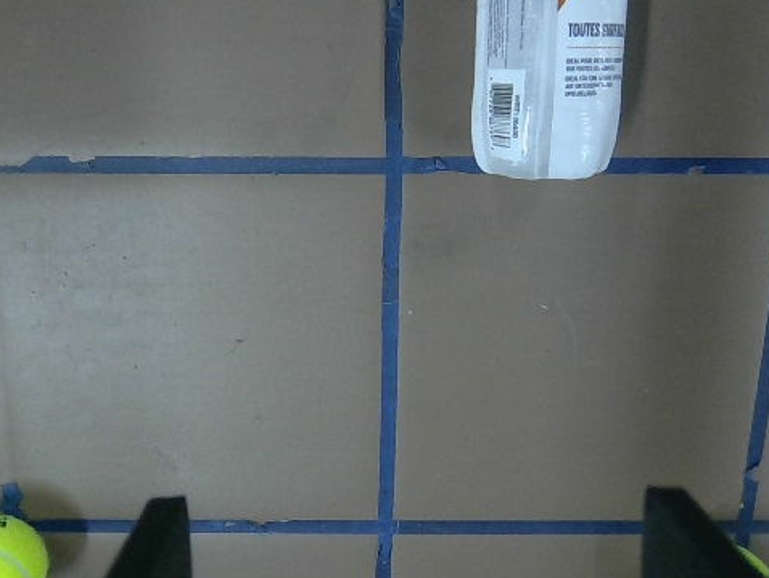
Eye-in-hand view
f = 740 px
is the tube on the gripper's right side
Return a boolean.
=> true
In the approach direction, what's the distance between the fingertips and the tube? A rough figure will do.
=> 20 centimeters
